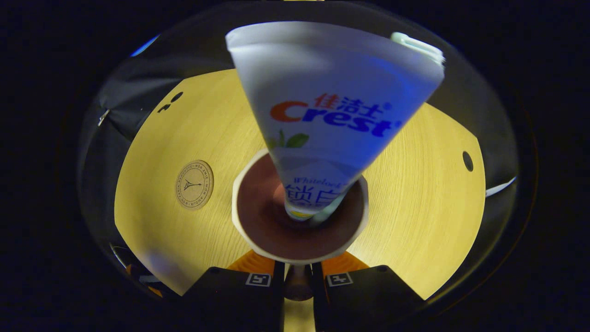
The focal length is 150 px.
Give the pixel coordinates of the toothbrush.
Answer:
[417,46]

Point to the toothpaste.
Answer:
(332, 120)

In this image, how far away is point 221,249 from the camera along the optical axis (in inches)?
6.62

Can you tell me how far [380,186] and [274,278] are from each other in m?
0.175

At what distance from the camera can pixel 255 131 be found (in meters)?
0.227

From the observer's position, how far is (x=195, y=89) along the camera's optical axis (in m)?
0.312

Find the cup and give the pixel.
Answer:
[300,221]

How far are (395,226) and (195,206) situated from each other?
0.300 m

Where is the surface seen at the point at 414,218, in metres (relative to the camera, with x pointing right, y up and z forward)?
(0.173, -0.079, 0.152)

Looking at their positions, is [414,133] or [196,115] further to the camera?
[196,115]

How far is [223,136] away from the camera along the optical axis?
23.1cm

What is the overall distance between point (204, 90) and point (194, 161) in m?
0.262

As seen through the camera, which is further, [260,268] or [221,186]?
[221,186]

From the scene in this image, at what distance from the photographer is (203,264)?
0.158 metres

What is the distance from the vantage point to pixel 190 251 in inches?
6.56

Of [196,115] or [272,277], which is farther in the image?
[196,115]

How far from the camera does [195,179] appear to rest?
0.209 meters

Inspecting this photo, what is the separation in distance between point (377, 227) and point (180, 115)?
1.609ft

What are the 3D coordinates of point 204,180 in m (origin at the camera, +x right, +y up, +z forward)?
(-0.146, -0.018, 0.206)

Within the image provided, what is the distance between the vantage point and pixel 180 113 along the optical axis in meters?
0.278
